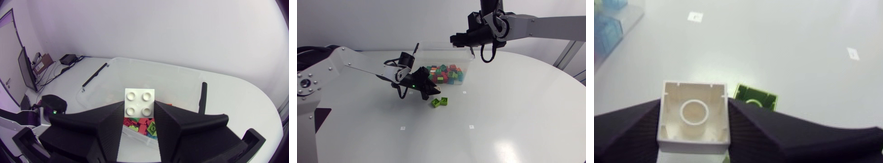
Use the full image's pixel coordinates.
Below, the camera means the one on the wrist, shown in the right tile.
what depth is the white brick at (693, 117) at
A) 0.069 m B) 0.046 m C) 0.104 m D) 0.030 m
C)

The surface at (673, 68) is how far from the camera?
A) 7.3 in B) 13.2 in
A)

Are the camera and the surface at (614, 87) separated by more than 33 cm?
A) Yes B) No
B)

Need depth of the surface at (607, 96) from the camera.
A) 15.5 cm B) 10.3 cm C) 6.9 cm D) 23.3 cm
A)

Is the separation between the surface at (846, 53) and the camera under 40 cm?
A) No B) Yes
B)

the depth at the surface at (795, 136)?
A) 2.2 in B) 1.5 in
A)

